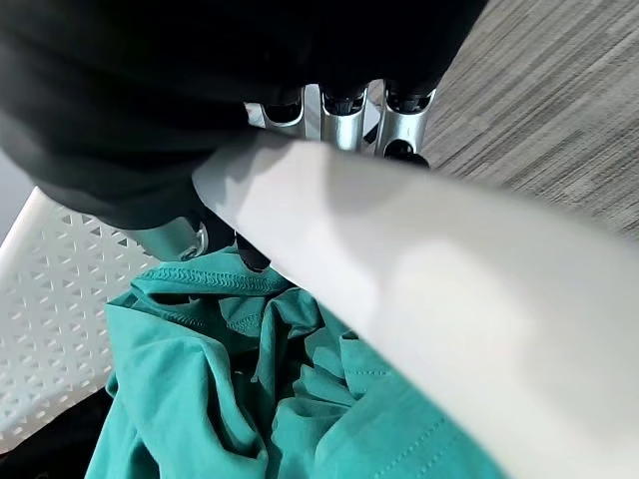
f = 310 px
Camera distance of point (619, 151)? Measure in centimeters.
65.5cm.

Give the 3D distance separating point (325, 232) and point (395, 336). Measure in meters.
0.024m.

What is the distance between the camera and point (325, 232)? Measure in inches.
2.5in.

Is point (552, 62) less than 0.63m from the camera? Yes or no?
No.

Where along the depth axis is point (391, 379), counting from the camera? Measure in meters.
0.090m.

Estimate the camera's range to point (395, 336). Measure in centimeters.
6.0cm.

